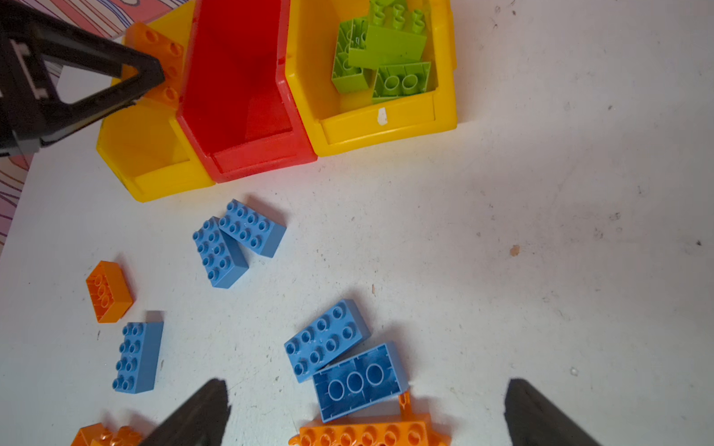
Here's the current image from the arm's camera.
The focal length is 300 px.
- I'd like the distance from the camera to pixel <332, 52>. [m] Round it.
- 0.29m
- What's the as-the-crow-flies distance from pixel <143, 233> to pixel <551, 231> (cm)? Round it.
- 44cm
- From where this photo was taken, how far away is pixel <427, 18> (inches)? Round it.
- 10in
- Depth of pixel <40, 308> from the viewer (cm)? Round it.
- 43cm
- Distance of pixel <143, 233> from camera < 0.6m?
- yes
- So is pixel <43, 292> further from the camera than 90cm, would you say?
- no
